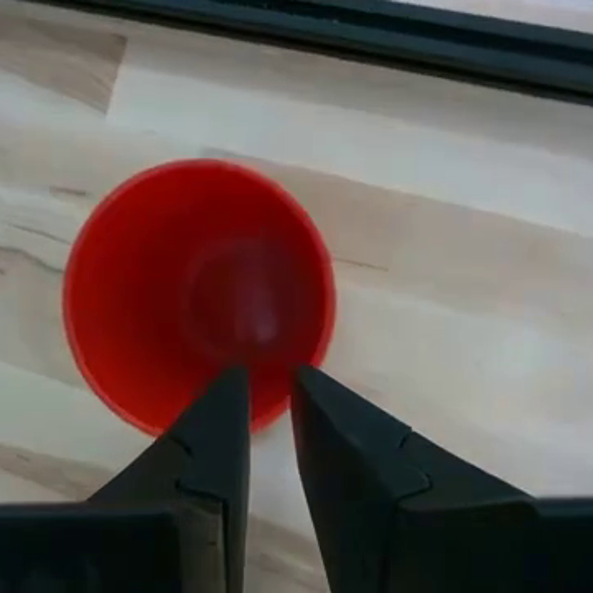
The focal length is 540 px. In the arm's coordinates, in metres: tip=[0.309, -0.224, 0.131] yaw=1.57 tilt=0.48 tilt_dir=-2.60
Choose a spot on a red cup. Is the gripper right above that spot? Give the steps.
Red cup: pixel (198, 297)
Going straight down, the gripper lands at: (333, 350)
Error right in the image ≈ -0.061 m
Error up in the image ≈ 0.025 m
Image right, in the arm's axes = (cos(yaw), sin(yaw)) = (cos(1.57), sin(1.57)) = (0.001, 1.000)
Image up, in the arm's axes = (-sin(yaw), cos(yaw)) = (-1.000, 0.001)
Move = error right · image right + error up · image up = -0.061 · (0.001, 1.000) + 0.025 · (-1.000, 0.001) = (-0.025, -0.061) m
Goal = tip + move = (0.309, -0.224) + (-0.025, -0.061) = (0.284, -0.285) m
Length of the move = √((-0.025)² + (-0.061)²) = 0.066 m
Lined up (within 0.02 m)? 0.066 ≥ 0.02, so no
